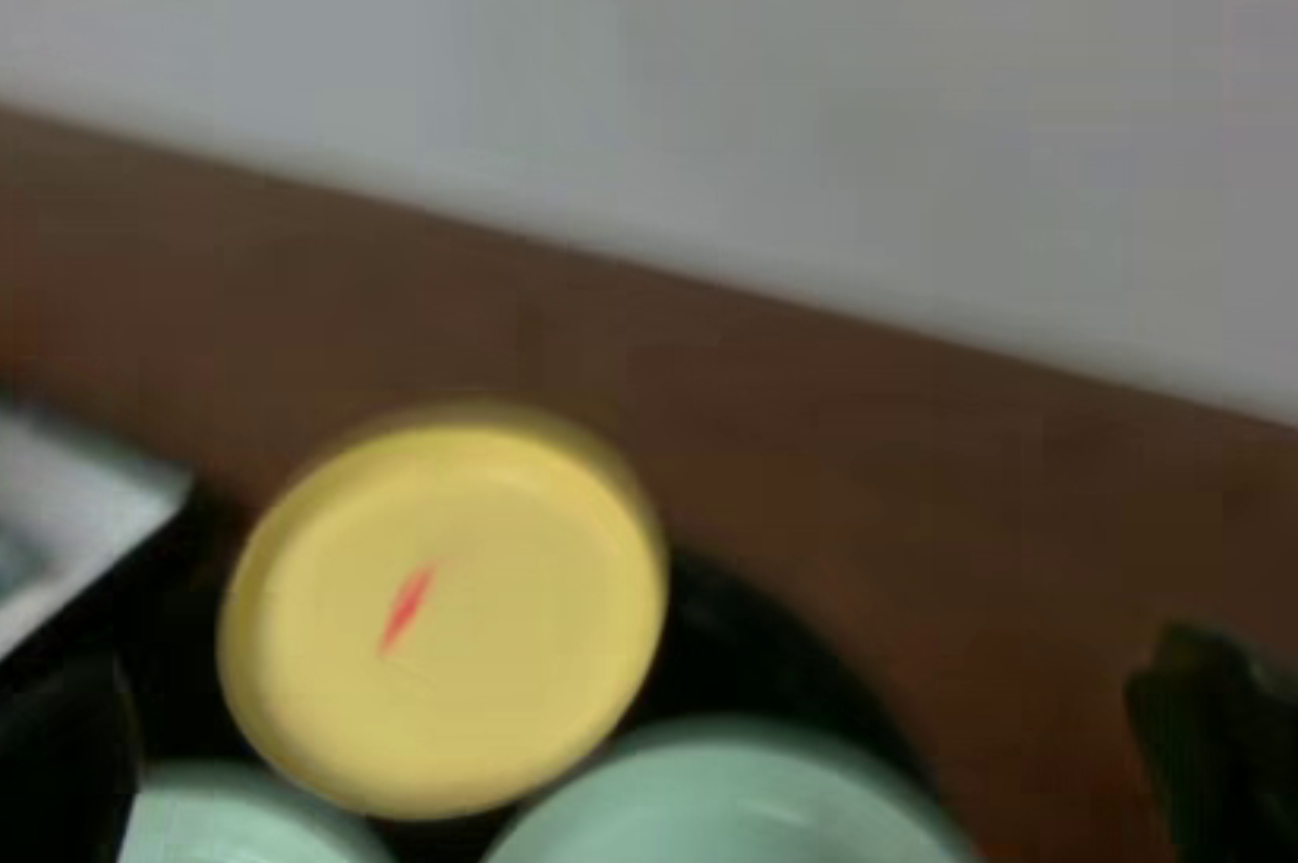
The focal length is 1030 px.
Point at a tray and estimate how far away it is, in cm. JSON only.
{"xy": [760, 637], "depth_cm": 45.2}
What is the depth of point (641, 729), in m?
0.410
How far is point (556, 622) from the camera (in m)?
0.442
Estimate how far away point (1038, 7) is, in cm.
53.5
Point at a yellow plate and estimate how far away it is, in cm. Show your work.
Pixel: (445, 609)
Endpoints: (242, 735), (642, 495)
Size in pixels = √((642 - 242)² + (735 - 495)²) = 466 px
Actual size ≈ 19.5 cm
Distance = focal length × actual size / size in pixels = 1030 × 19.5 / 466 = 43.1 cm
